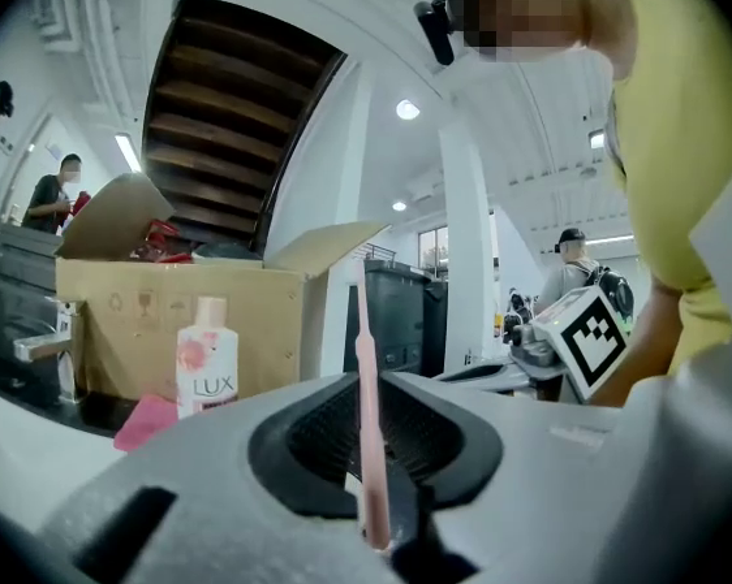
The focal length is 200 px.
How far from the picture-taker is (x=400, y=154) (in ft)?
13.787

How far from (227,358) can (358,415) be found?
6.19 inches

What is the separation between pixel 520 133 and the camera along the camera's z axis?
1326mm

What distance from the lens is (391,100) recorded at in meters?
2.780

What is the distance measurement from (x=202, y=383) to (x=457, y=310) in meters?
1.245

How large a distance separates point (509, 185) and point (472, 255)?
2053 mm

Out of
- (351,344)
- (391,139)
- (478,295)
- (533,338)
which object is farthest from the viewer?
(391,139)

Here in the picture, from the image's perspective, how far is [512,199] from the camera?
2364 millimetres

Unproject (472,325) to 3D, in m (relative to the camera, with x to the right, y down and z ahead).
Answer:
(0.621, 0.204, 1.071)

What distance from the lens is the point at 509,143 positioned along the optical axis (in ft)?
4.904

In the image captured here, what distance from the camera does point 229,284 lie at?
11.54 inches

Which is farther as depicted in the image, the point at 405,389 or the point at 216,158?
the point at 216,158

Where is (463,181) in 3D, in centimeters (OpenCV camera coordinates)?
(69.1, -77.3, 118.1)

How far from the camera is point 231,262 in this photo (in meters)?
0.728

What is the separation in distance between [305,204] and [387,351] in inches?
37.67

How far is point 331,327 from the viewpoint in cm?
69.6

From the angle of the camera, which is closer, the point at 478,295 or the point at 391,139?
the point at 478,295

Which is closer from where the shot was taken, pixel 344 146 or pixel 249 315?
pixel 249 315

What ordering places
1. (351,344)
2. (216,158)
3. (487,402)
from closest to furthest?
(487,402)
(351,344)
(216,158)

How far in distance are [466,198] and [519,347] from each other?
1315mm

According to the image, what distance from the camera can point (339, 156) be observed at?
2.605ft

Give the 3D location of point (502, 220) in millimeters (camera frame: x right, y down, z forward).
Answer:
(3483, -1779, 4236)
